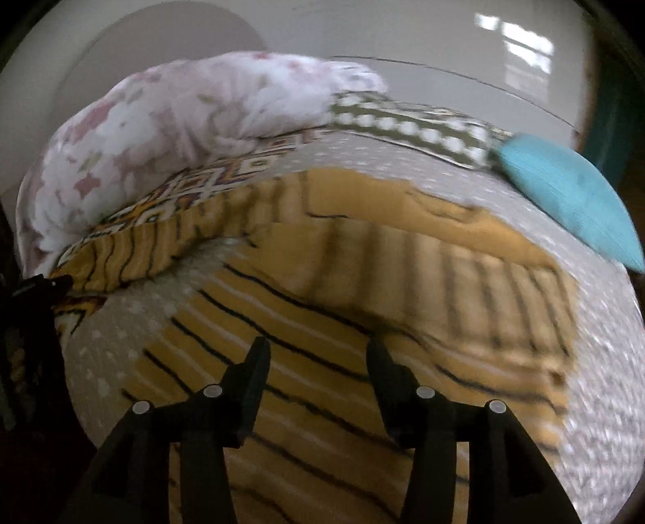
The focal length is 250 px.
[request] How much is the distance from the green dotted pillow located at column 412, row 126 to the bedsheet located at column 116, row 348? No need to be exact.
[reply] The distance separating the green dotted pillow located at column 412, row 126 and the bedsheet located at column 116, row 348 is roughly 633 mm.
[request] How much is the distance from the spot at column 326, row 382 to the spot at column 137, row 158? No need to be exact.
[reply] The distance separating the spot at column 326, row 382 and the spot at column 137, row 158 is roughly 476 mm.
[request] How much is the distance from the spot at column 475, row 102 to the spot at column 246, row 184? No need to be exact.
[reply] The distance separating the spot at column 475, row 102 and the spot at column 246, row 184 is roughly 2005 mm.
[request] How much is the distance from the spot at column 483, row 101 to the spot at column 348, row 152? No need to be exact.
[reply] The distance separating the spot at column 483, row 101 and the spot at column 348, row 152 is roughly 1790 mm.
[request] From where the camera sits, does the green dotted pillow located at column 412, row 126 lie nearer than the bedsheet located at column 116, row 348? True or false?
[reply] false
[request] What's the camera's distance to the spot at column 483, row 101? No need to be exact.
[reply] The spot at column 483, row 101 appears at a camera distance of 1357 mm.
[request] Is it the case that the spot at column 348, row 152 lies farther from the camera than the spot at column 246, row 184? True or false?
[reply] true
